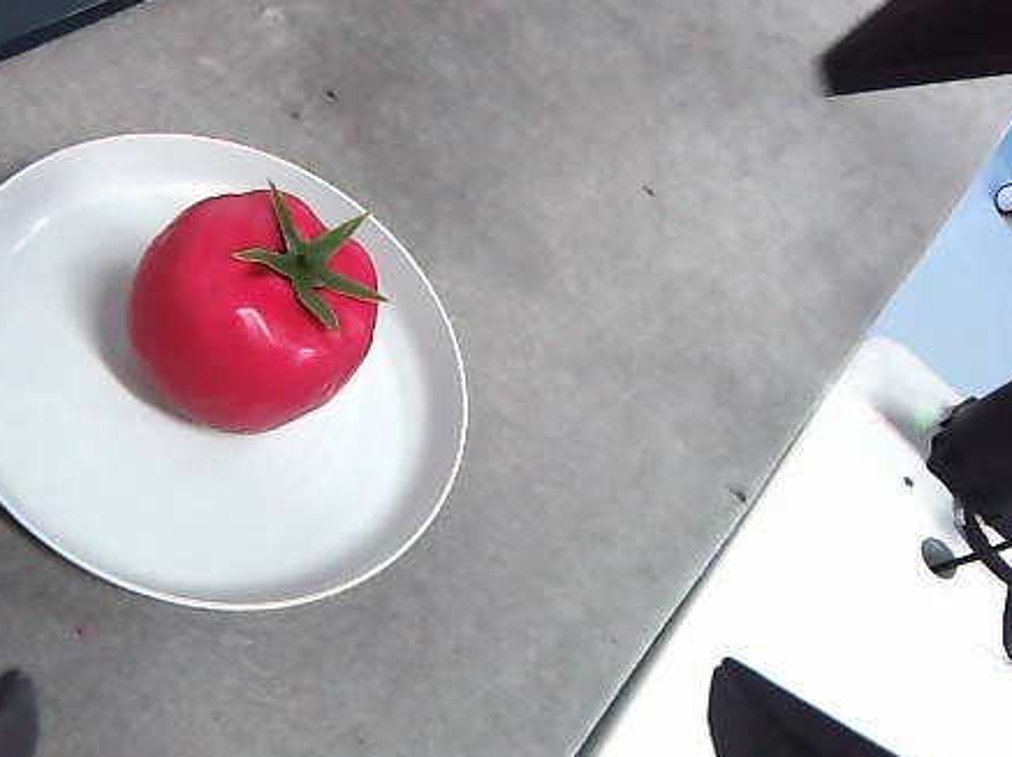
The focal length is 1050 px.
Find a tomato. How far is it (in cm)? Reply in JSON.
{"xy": [253, 311], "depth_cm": 32.4}
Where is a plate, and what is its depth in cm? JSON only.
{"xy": [191, 515], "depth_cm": 35.0}
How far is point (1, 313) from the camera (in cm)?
35.3
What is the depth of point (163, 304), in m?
0.326
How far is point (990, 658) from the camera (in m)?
0.469
